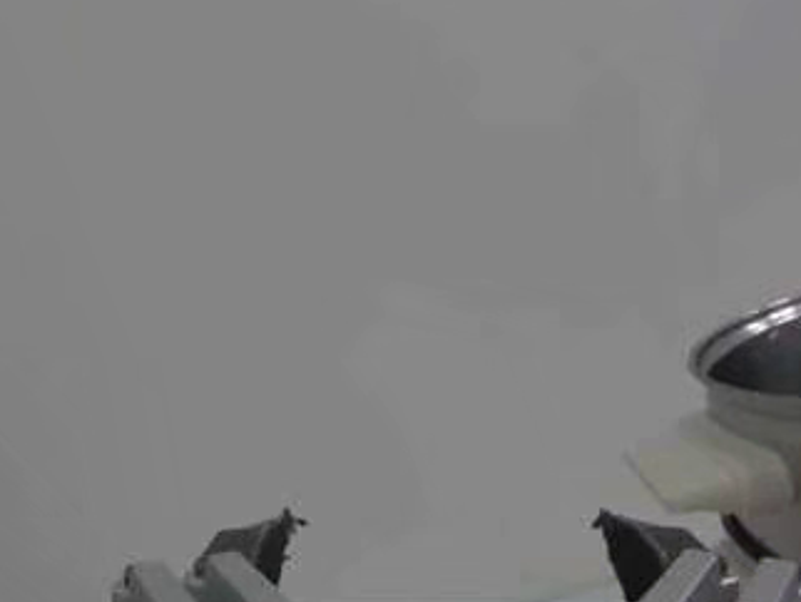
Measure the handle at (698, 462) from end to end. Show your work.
Real size: about 6.3 cm
Endpoints: (630, 462), (784, 462)
Size in the image = 784 - 630 = 154 px
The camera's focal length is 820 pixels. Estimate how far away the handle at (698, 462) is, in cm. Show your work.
Distance from the camera = focal length * real size / size in the image = 820 * 6.3 / 154 = 33.5 cm
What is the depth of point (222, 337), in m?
0.608
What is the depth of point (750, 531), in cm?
33.8
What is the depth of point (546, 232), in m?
0.607
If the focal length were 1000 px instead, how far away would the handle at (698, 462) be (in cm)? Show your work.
Distance from the camera = focal length * real size / size in the image = 1000 * 6.3 / 154 = 40.9 cm
